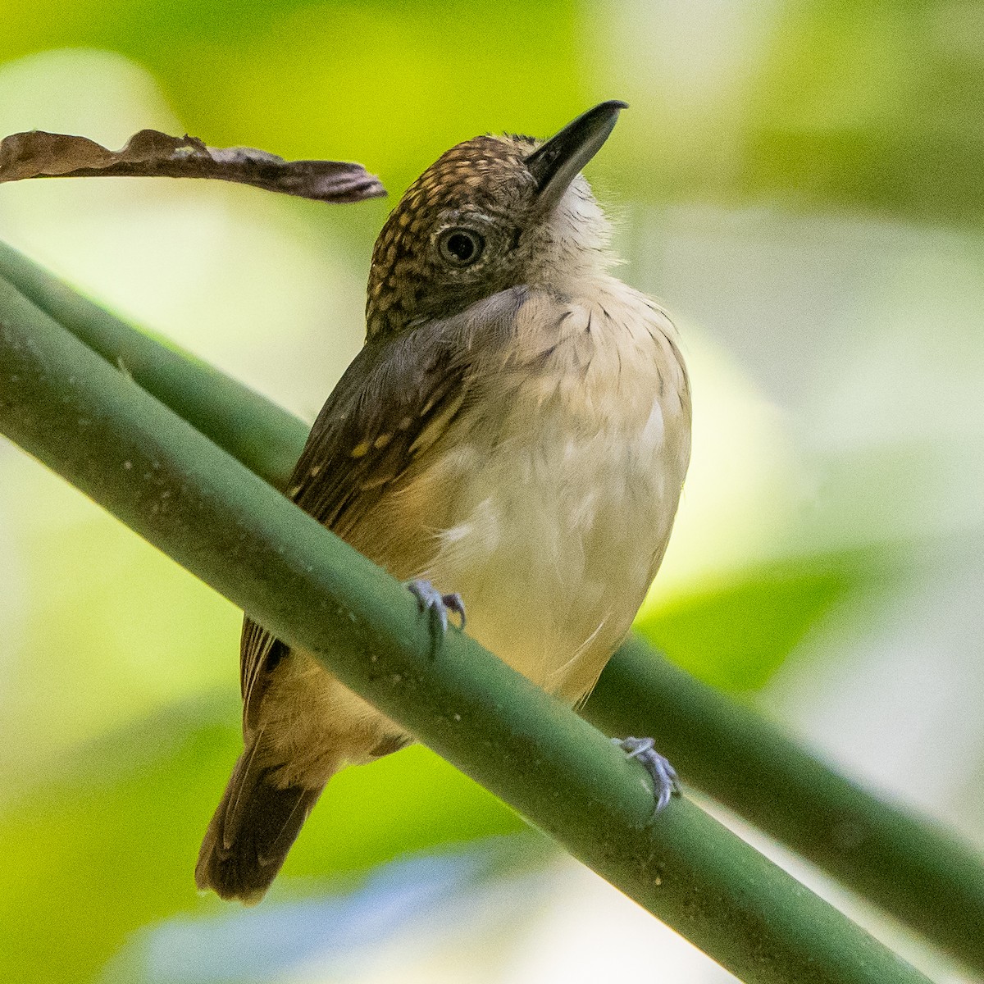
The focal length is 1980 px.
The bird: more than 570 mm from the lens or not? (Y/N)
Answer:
N
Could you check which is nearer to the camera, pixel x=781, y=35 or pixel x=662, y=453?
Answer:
pixel x=662, y=453
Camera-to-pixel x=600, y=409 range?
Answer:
272 mm
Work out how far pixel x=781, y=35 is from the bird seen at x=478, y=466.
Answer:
112 mm
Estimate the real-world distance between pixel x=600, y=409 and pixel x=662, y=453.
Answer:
13 mm
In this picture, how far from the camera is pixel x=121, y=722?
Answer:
302 mm
